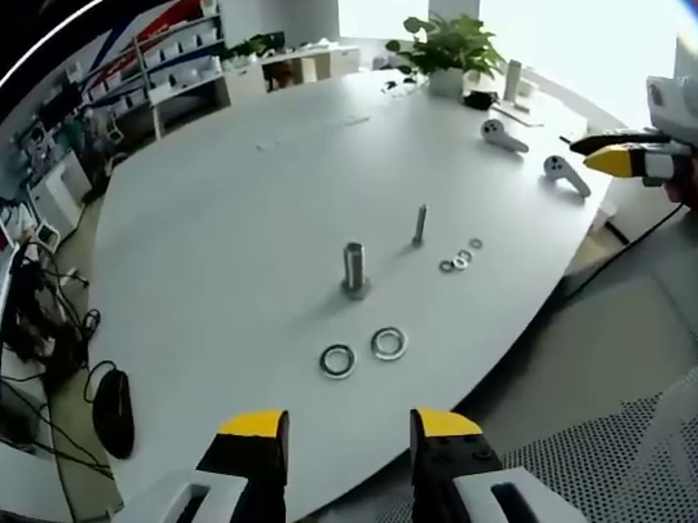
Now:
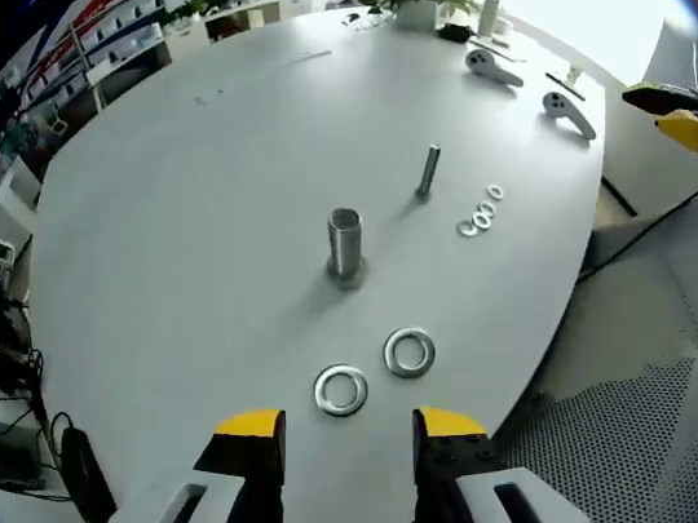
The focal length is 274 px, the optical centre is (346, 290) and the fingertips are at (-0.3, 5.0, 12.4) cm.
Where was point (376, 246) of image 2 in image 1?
[379, 271]
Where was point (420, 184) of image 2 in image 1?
[415, 233]
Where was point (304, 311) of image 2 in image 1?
[317, 313]
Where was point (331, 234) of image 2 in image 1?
[345, 260]
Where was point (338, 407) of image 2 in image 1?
[334, 373]
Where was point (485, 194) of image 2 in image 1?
[467, 243]
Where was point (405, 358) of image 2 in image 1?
[386, 347]
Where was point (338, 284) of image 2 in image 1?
[347, 295]
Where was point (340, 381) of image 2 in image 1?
[338, 356]
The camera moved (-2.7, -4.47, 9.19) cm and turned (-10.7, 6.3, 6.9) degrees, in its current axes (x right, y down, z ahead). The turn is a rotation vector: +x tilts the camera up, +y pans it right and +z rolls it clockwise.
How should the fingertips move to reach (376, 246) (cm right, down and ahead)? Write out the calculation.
Same point in image 1: (379, 271)
Lens distortion: small
With the camera's turn undone = (379, 271) rotated by (10.7, -6.3, -6.9) degrees = (344, 217)
Shift in x = 344 - 376 = -32 px
Pixels from centre = 344 - 346 = -2 px
Depth = (focal length * move right - pixels from centre * move ahead) / shift = (274 * (-2.7) - (-2) * 9.19) / (-32) = (-739.8 - (-18.38)) / (-32) = -721.42 / (-32) = 22.5 cm
Right of the camera = (x - centre x) * depth / focal length = (376 - 346) * 22.5 / 274 = 2.5 cm
Down from the camera = (y - centre y) * depth / focal length = (246 - 290) * 22.5 / 274 = -3.6 cm
From the fingertips = (right, down, depth) - fingertips = (2.5, -3.6, 22.5) - (-0.3, 5.0, 12.4) = (2.8, -8.6, 10.1) cm
Between the fingers? no
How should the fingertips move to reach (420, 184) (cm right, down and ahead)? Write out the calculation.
Same point in image 1: (415, 233)
Lens distortion: small
With the camera's turn undone = (415, 233) rotated by (10.7, -6.3, -6.9) degrees = (376, 172)
Shift in x = 376 - 420 = -44 px
Pixels from centre = 376 - 346 = 30 px
Depth = (focal length * move right - pixels from centre * move ahead) / shift = (274 * (-2.7) - 30 * 9.19) / (-44) = (-739.8 - 275.7) / (-44) = -1015.5 / (-44) = 23.1 cm
Right of the camera ~ 6.8 cm
Down from the camera ~ -9.8 cm
From the fingertips = (right, down, depth) - fingertips = (6.8, -9.8, 23.1) - (-0.3, 5.0, 12.4) = (7.1, -14.8, 10.7) cm
Between the fingers? no
